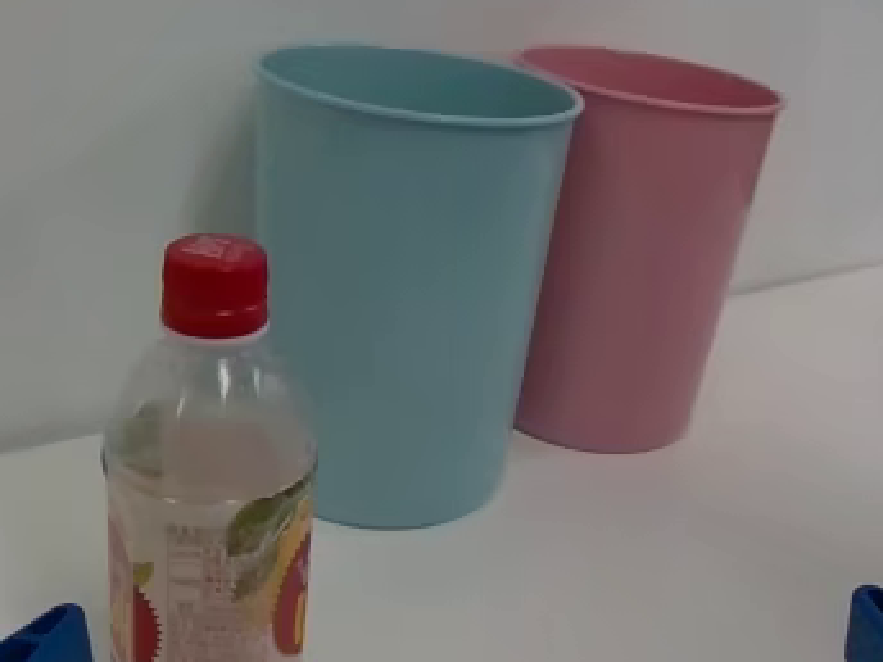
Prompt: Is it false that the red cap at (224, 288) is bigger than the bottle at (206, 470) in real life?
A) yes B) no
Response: A

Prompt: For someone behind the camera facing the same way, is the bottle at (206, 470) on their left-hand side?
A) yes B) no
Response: A

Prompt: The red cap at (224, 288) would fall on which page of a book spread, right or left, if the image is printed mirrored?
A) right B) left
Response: A

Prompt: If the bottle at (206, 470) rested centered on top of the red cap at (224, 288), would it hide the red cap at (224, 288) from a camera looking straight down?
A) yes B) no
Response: A

